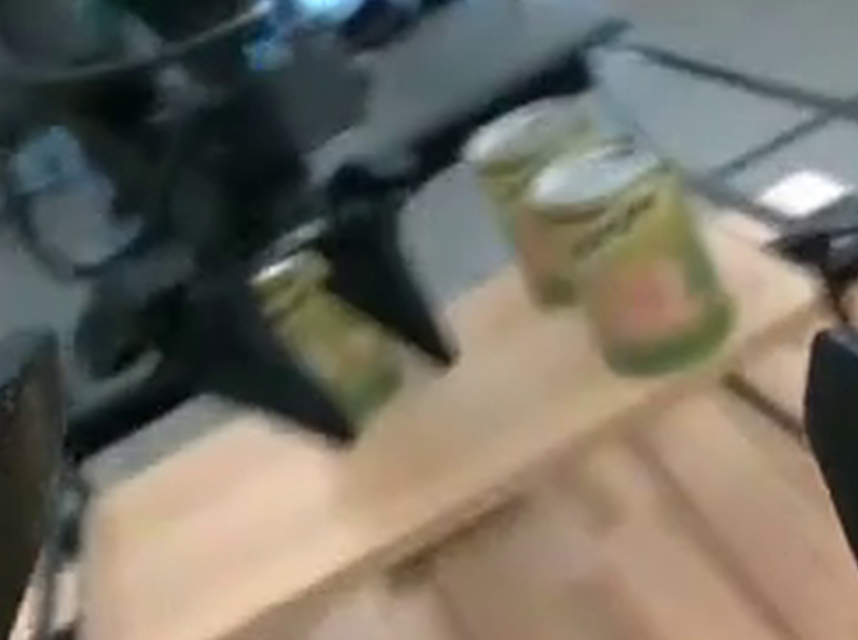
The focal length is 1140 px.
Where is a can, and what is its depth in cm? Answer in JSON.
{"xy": [614, 208], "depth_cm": 50.8}
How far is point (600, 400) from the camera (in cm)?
54.3
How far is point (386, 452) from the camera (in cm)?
58.7
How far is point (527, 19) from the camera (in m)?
1.296
